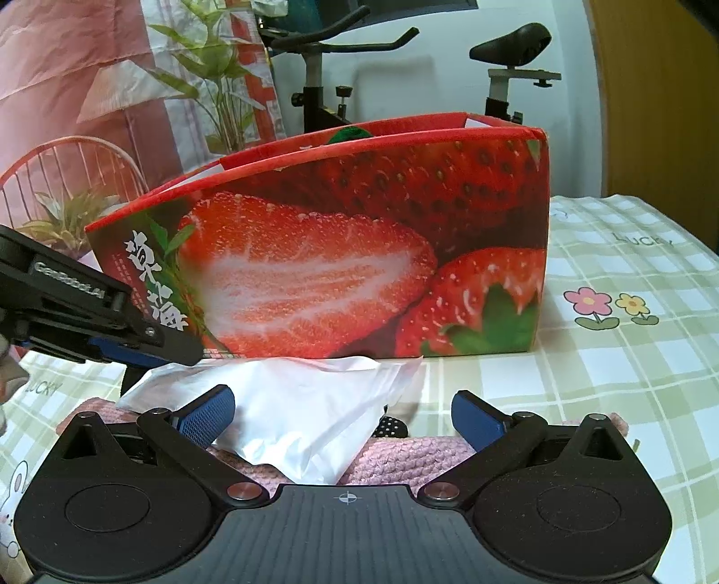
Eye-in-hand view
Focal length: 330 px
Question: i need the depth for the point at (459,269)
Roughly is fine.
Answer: 16 centimetres.

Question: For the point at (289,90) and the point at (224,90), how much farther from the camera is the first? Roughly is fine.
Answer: 31 centimetres.

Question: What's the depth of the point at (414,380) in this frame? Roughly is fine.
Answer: 19 centimetres.

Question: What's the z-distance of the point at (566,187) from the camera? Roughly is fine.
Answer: 95 centimetres.

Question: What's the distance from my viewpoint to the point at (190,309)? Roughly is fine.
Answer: 22 centimetres.

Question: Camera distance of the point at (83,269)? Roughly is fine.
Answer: 11 centimetres.

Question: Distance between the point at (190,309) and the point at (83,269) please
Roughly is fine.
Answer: 11 centimetres.

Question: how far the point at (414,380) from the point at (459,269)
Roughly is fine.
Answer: 7 centimetres.

